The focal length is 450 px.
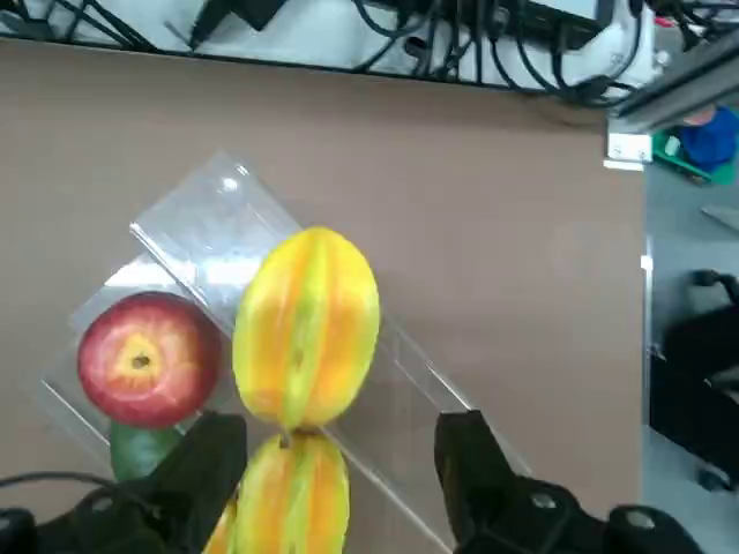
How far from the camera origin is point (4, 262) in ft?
1.229

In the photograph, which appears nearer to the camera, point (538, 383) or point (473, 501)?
point (473, 501)

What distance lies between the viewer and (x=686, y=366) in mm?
1269

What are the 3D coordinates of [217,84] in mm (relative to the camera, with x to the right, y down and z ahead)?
(-143, -181, 408)

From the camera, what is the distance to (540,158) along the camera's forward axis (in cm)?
46.4

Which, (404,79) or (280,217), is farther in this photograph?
(404,79)

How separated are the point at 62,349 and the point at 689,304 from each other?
59.58 inches

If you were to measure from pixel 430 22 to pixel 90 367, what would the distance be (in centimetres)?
40.3

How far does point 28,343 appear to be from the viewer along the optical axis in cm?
37.7

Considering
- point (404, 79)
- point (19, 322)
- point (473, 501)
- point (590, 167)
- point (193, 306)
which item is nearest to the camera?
point (473, 501)

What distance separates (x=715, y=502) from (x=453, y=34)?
157.1 centimetres

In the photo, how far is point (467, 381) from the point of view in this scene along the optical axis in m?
0.444

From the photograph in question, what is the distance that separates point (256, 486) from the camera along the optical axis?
0.914 ft

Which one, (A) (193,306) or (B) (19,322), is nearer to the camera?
(A) (193,306)

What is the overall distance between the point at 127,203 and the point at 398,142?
0.255m

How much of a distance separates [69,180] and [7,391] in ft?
0.613

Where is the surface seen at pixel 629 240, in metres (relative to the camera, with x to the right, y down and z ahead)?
(0.278, -0.045, 0.481)

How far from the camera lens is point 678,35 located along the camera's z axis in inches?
19.77

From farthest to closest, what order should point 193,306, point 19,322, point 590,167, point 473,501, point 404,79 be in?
point 590,167
point 404,79
point 19,322
point 193,306
point 473,501

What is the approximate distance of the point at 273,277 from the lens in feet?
0.717

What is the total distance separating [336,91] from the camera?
42.7 centimetres

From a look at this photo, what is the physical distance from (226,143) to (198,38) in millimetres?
96

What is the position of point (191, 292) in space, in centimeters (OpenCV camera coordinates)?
(-10.8, 0.6, 26.6)
